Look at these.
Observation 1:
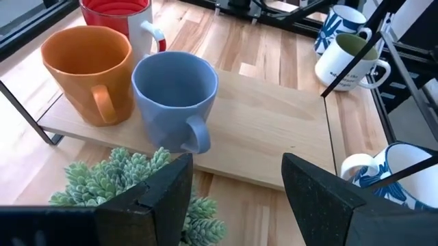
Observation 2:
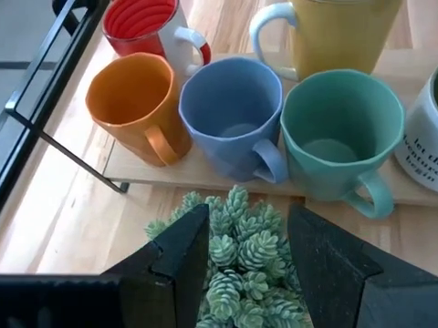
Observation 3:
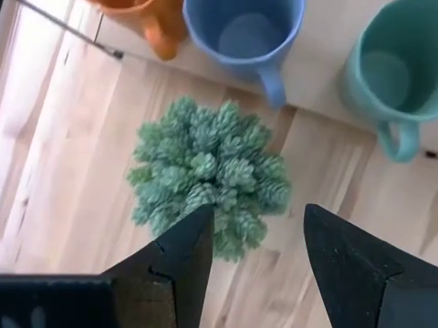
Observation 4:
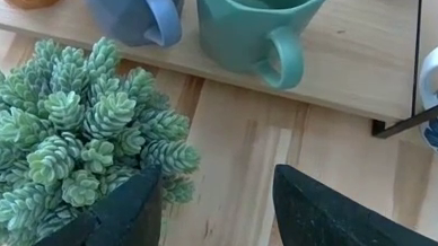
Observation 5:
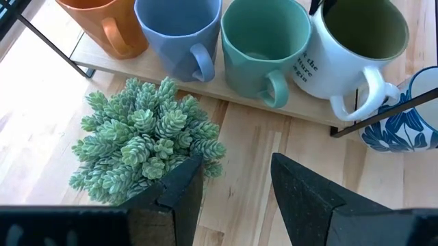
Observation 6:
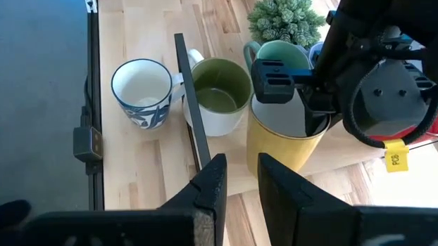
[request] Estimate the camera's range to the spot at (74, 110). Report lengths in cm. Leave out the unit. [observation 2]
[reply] 48.0
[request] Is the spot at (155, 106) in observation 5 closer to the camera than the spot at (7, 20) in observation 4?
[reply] yes
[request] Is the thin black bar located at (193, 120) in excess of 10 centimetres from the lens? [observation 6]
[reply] yes
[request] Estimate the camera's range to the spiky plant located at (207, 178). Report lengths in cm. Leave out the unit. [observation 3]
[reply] 23.2
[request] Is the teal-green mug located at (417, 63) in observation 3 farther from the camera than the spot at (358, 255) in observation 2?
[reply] yes
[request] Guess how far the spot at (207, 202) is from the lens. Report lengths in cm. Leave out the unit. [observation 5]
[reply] 29.4
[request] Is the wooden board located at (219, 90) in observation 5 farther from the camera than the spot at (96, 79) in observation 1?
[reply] yes
